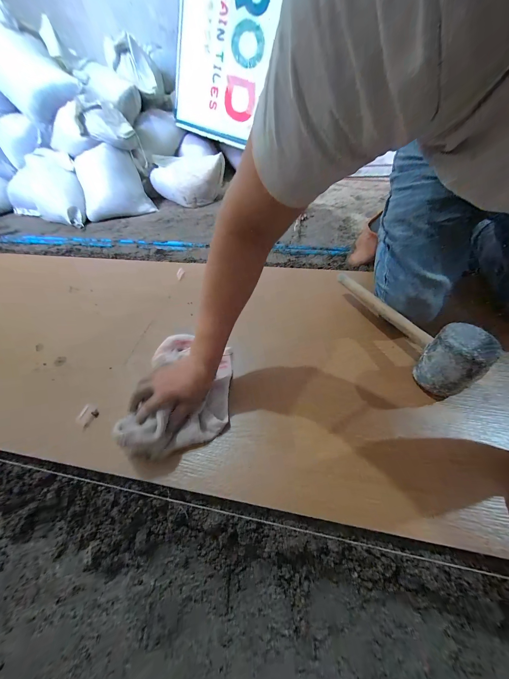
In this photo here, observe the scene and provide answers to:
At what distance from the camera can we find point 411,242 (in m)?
0.399

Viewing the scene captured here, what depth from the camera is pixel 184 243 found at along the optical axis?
0.967 metres

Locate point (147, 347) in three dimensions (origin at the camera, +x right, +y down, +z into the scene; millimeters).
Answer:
(-247, 18, 517)

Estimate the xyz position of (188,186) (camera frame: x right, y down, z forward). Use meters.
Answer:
(-0.339, -0.788, 1.151)

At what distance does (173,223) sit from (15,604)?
127.9cm

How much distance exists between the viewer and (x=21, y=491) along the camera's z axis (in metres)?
0.376

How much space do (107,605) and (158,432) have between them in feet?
0.813

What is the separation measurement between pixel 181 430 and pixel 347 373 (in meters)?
0.325

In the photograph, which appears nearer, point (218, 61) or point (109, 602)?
point (109, 602)

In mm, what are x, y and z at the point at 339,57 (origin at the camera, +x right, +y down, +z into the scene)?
(46, -154, 122)

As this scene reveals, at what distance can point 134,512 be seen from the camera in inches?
13.81

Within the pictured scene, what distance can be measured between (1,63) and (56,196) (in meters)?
0.517

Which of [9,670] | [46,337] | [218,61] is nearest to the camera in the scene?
[9,670]

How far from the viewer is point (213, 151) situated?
1.324 metres

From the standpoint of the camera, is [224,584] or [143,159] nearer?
[224,584]

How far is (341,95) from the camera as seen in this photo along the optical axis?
0.133 m

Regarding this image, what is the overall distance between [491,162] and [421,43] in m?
0.113

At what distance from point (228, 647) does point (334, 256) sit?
3.162ft

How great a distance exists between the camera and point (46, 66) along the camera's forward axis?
1.011 meters

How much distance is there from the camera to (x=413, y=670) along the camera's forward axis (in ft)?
0.896

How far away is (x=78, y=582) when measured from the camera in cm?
33.1

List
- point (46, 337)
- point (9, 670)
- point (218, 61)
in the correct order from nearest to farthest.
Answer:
point (9, 670), point (46, 337), point (218, 61)

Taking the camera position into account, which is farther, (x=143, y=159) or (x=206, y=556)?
(x=143, y=159)
